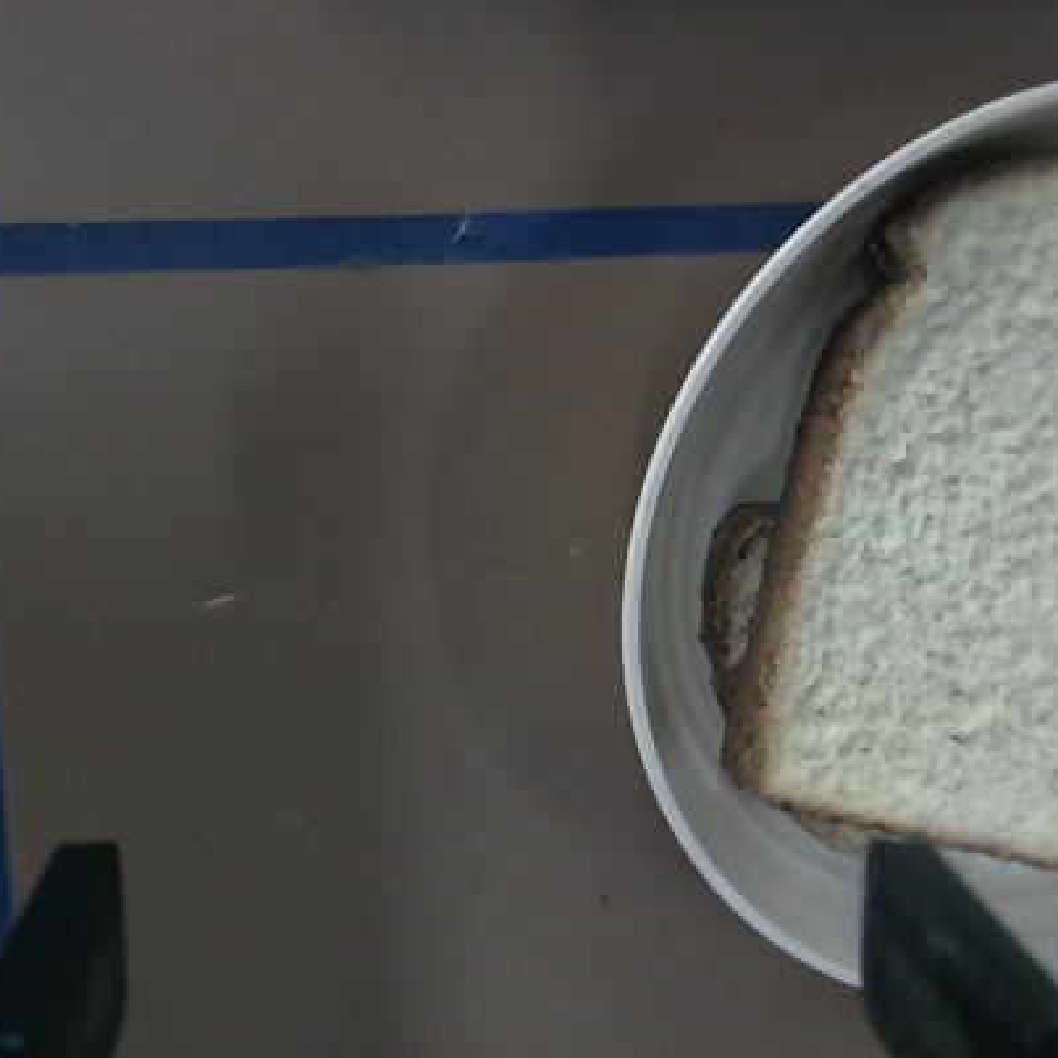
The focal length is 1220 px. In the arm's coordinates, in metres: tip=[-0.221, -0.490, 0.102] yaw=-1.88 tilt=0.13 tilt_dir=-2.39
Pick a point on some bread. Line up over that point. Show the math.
Bread: at (985, 662)
Spot straight below the gripper: (397, 629)
Gap right in the picture ≈ 0.109 m
Gap up in the picture ≈ -0.001 m
Picture right, in the arm's axes = (cos(yaw), sin(yaw)) = (cos(-1.88), sin(-1.88)) = (-0.304, -0.953)
Picture up, in the arm's axes = (-sin(yaw), cos(yaw)) = (0.953, -0.304)
Move = gap right * picture right + gap up * picture up = 0.109 * (-0.304, -0.953) + (-0.001) * (0.953, -0.304) = (-0.034, -0.104) m
New position = tip + move = (-0.221, -0.490) + (-0.034, -0.104) = (-0.255, -0.594) m
Distance to move = sqrt((-0.034)^2 + (-0.104)^2) = 0.109 m
Lined up to begin with (within 0.02 m)? 0.109 >= 0.02, so no
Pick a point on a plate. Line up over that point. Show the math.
Plate: at (723, 452)
Spot straight below the gripper: (397, 629)
Gap right in the picture ≈ 0.064 m
Gap up in the picture ≈ 0.038 m
Picture right, in the arm's axes = (cos(yaw), sin(yaw)) = (cos(-1.88), sin(-1.88)) = (-0.304, -0.953)
Picture up, in the arm's axes = (-sin(yaw), cos(yaw)) = (0.953, -0.304)
Move = gap right * picture right + gap up * picture up = 0.064 * (-0.304, -0.953) + 0.038 * (0.953, -0.304) = (0.017, -0.073) m
New position = tip + move = (-0.221, -0.490) + (0.017, -0.073) = (-0.204, -0.563) m
Distance to move = sqrt(0.017^2 + (-0.073)^2) = 0.075 m
Lined up to begin with (within 0.02 m)? 0.075 >= 0.02, so no
